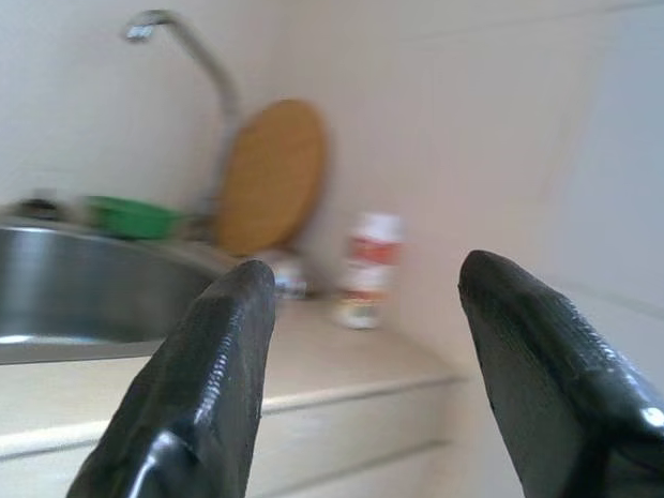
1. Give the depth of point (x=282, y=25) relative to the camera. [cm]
85.2
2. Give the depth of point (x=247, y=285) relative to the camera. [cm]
8.1
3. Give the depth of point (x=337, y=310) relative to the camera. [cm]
52.1
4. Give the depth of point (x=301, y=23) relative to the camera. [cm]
80.9
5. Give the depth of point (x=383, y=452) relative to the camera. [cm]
40.4
